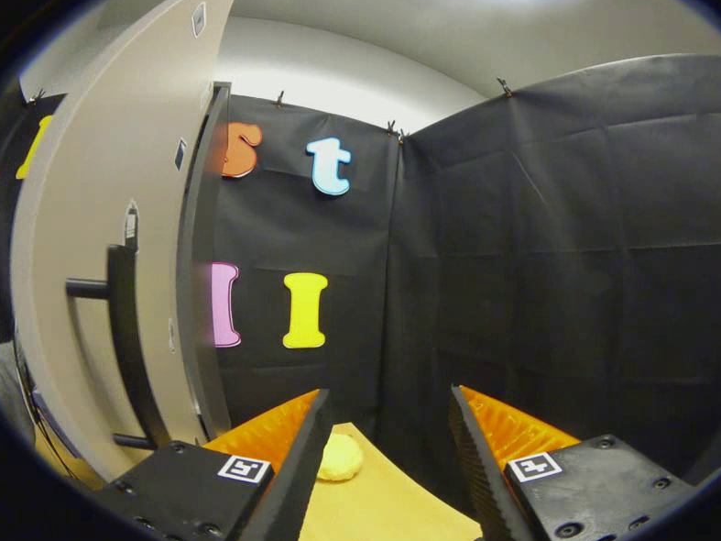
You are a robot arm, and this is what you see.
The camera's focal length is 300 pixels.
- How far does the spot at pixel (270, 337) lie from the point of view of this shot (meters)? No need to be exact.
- Close to 0.94 meters.
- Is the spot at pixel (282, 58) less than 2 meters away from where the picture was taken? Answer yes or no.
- yes
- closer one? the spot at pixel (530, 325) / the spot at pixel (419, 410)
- The closer one is the spot at pixel (530, 325).
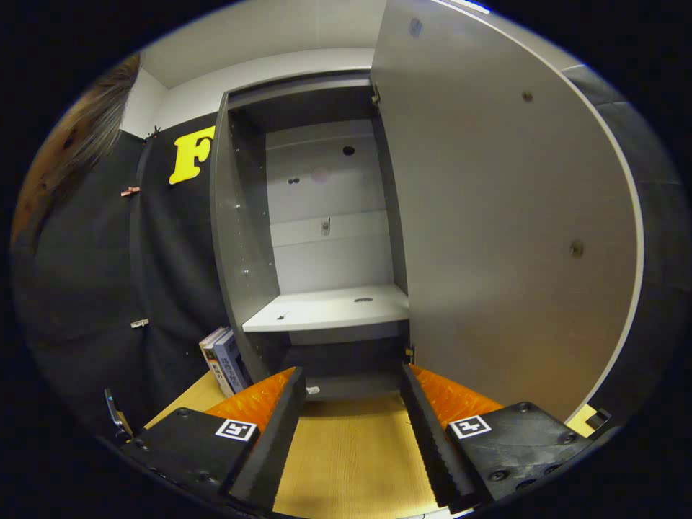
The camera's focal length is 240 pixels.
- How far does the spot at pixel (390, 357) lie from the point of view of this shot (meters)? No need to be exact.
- Close to 0.56 meters.
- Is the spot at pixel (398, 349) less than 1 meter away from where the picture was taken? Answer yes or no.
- yes
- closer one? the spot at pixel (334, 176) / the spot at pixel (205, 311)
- The closer one is the spot at pixel (334, 176).
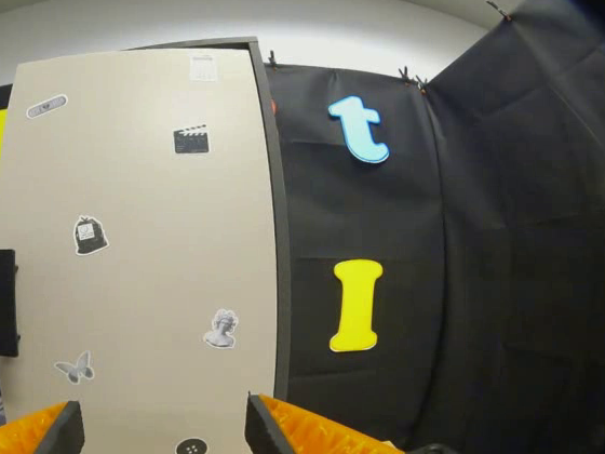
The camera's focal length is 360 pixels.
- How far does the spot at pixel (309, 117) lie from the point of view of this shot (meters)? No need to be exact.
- Close to 1.04 meters.
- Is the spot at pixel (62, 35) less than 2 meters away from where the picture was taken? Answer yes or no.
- yes
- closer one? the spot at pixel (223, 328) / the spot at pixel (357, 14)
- The closer one is the spot at pixel (223, 328).
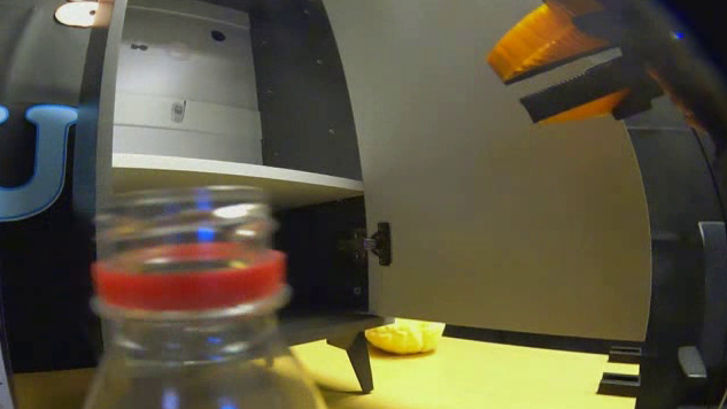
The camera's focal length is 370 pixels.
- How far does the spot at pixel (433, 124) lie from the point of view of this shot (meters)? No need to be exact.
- Close to 0.47 meters.
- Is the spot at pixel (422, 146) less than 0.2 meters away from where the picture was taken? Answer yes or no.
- no
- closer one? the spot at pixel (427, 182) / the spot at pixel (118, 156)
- The closer one is the spot at pixel (118, 156).
